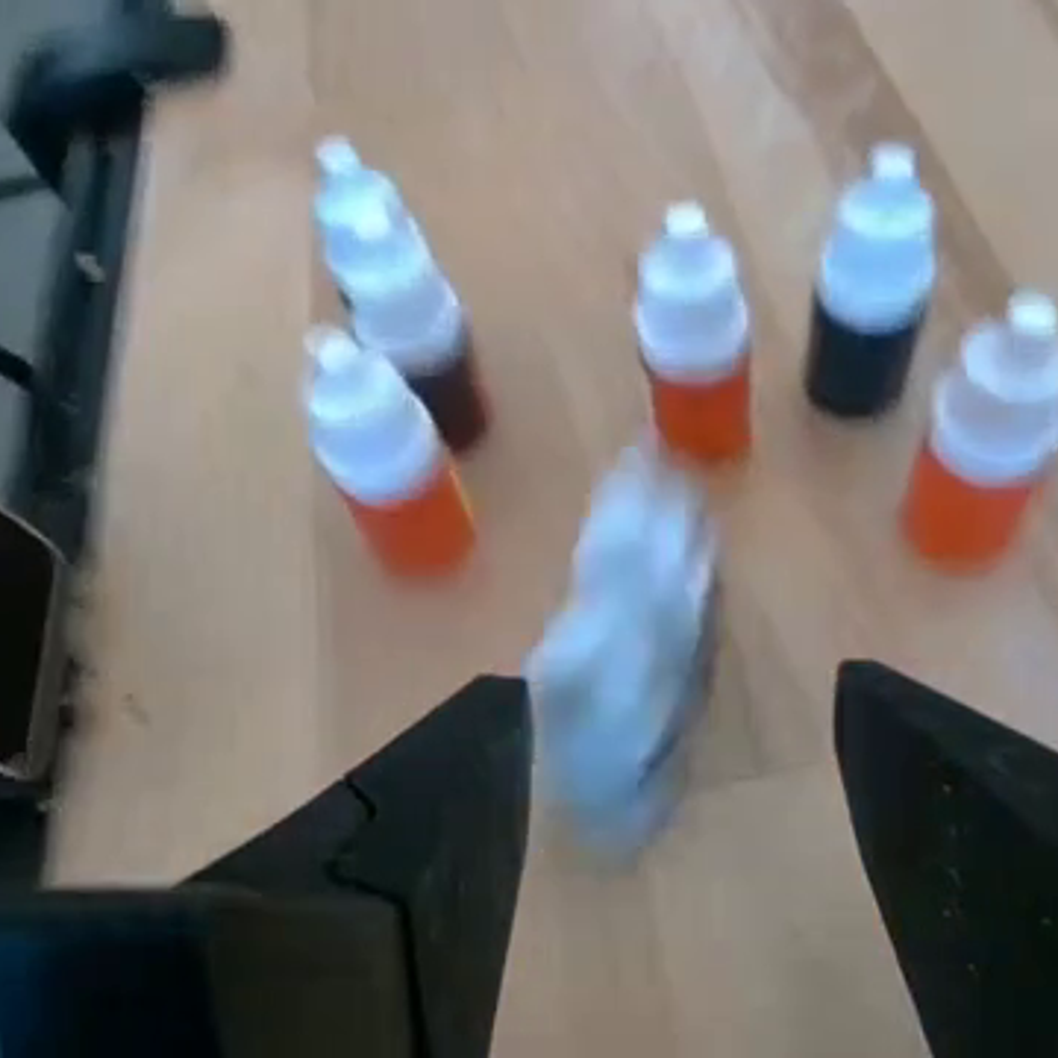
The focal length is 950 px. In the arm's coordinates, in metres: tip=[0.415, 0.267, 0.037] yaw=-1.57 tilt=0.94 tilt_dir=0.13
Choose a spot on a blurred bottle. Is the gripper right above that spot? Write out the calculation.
Blurred bottle: at (636, 662)
Spot straight below the gripper: (711, 795)
Gap right in the image ≈ -0.007 m
Gap up in the image ≈ 0.010 m
Image right, in the arm's axes = (cos(yaw), sin(yaw)) = (cos(-1.57), sin(-1.57)) = (0.001, -1.000)
Image up, in the arm's axes = (-sin(yaw), cos(yaw)) = (1.000, 0.001)
Move = gap right × image right + gap up × image up = -0.007 × (0.001, -1.000) + 0.010 × (1.000, 0.001) = (0.010, 0.007) m
Goal = tip + move = (0.415, 0.267) + (0.010, 0.007) = (0.425, 0.274) m
Distance to move = √(0.010² + 0.007²) = 0.012 m
Lined up (within 0.02 m)? 0.012 < 0.02, so yes
